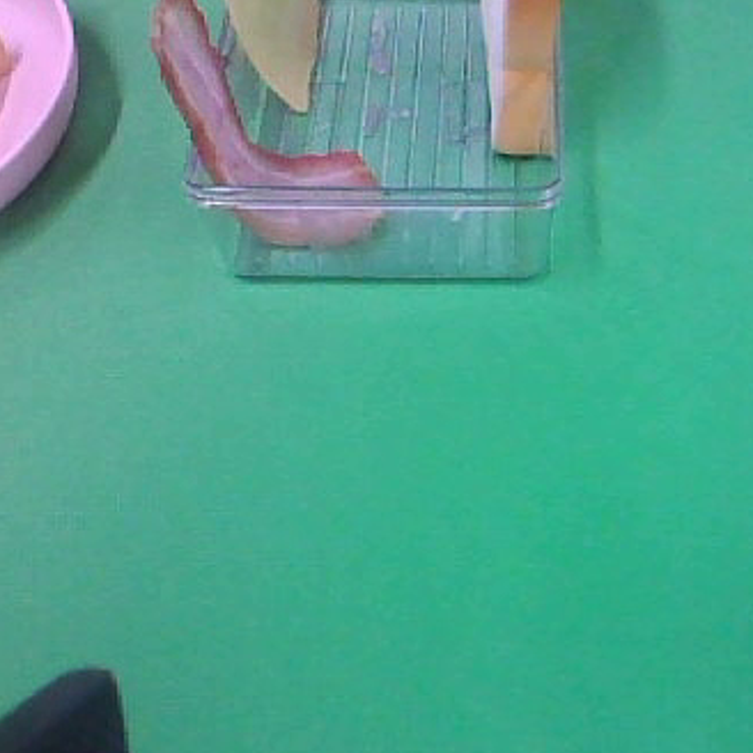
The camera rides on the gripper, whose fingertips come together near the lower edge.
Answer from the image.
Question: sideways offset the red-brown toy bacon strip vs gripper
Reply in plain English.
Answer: In the left-right direction, the red-brown toy bacon strip is displaced from the claw by 4.1 inches to the left.

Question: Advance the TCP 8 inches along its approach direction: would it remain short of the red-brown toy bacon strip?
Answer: Yes

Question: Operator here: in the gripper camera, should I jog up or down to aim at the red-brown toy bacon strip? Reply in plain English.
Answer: For pointing at the red-brown toy bacon strip, the required shift in the wrist image is up.

